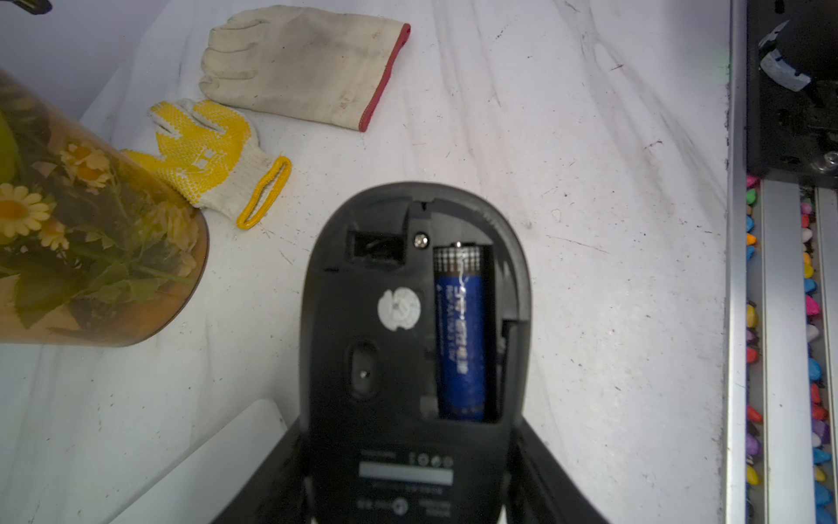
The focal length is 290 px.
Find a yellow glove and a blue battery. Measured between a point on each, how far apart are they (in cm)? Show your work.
Yellow glove: pixel (211, 162), depth ≈ 31.0 cm
Blue battery: pixel (458, 260), depth ≈ 7.5 cm
Difference in the image plane ≈ 24.3 cm
Depth difference = 31.0 − 7.5 = 23.5 cm
Straight-line distance = √(difference in the image plane² + depth difference²) = √(24.3² + 23.5²) = 33.8 cm
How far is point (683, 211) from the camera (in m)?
0.215
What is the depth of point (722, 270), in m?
0.198
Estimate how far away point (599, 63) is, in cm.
27.1
